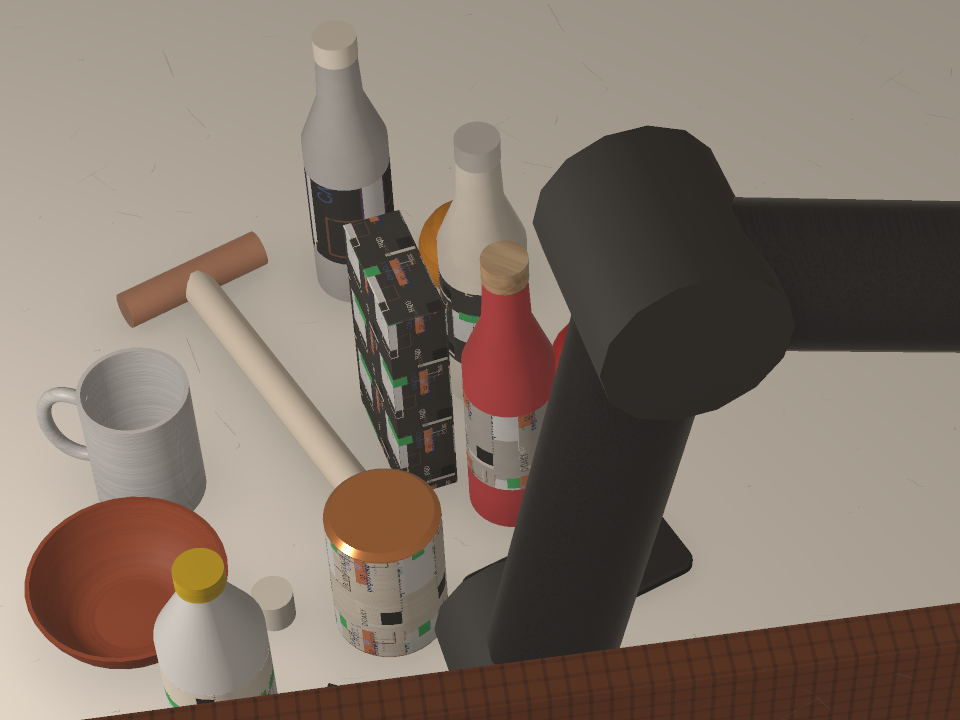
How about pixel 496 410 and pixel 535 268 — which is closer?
pixel 496 410

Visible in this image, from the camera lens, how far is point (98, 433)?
1.694m

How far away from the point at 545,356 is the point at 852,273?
16.68 inches

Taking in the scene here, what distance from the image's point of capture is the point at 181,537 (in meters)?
1.724

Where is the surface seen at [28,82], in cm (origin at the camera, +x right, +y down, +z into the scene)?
(-35.5, -21.8, 205.6)

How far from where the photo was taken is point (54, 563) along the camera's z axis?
1.709 meters

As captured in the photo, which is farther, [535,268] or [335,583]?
[535,268]

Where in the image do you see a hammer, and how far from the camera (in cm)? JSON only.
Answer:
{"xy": [242, 343], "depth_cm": 183.6}

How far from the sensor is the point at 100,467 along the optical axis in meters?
1.727

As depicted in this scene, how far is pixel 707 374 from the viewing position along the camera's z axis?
1.260m

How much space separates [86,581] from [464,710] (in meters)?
0.751

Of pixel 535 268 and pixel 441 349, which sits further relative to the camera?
pixel 535 268

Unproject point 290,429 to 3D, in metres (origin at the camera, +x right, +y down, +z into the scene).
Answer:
(-0.130, 0.048, 1.795)

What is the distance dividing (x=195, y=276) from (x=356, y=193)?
0.489ft

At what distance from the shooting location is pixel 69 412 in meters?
1.832

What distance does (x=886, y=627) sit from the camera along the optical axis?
103.5cm

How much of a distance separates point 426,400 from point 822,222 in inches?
19.48

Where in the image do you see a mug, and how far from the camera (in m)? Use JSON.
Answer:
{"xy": [134, 404], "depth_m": 1.772}

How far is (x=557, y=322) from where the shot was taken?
6.141 ft
